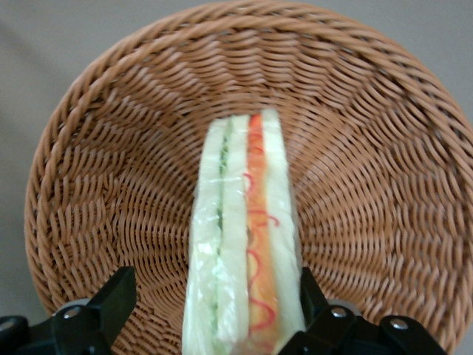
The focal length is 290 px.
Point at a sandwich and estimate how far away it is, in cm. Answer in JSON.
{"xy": [244, 252], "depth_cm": 13.0}
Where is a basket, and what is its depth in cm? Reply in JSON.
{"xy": [111, 185], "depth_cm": 21.7}
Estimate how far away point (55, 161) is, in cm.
17.7
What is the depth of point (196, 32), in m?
0.158
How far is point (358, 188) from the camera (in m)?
0.208
